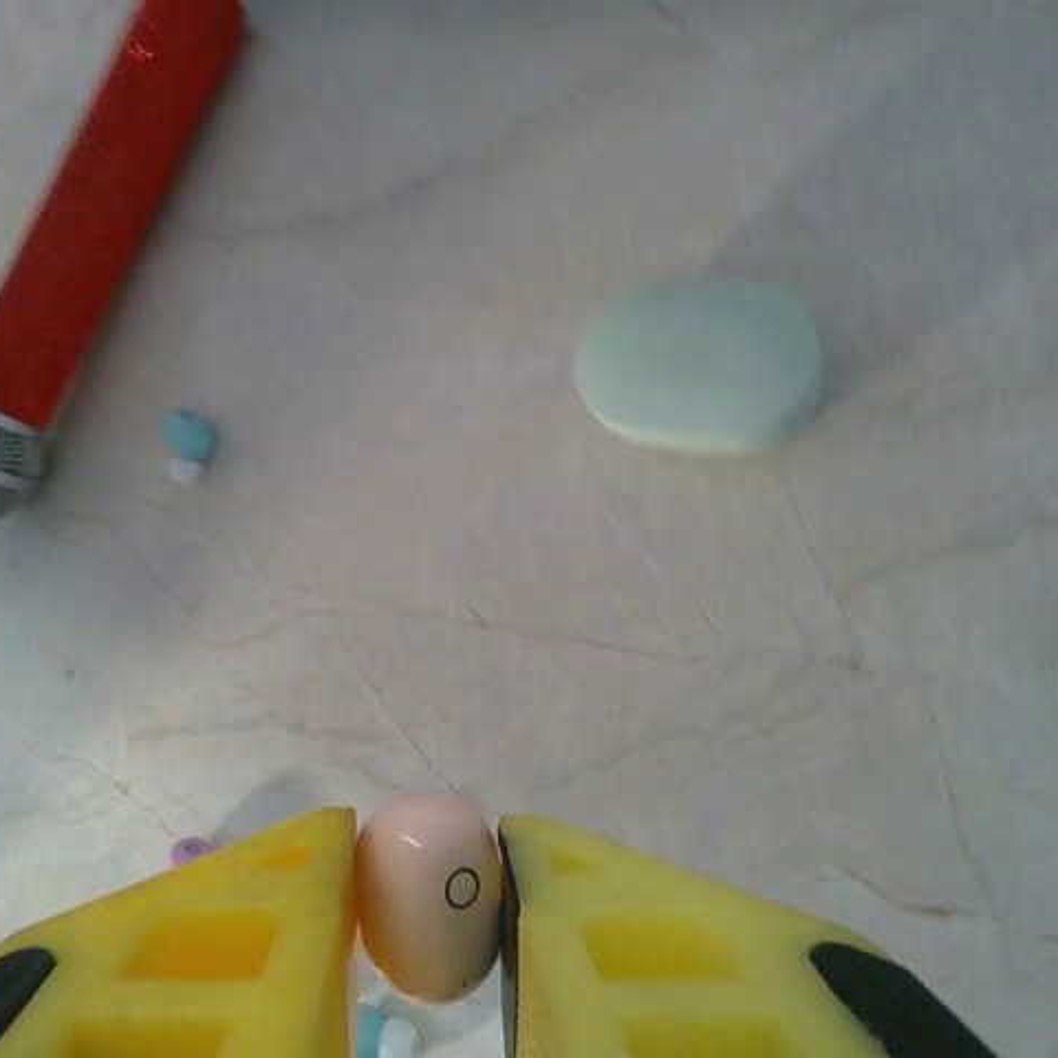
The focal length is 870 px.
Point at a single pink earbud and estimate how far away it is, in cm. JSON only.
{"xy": [428, 882], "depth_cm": 8.3}
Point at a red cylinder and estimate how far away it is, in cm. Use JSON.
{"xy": [87, 232], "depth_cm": 33.1}
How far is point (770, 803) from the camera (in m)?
0.20
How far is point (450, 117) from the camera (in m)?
0.29
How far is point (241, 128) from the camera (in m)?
0.34
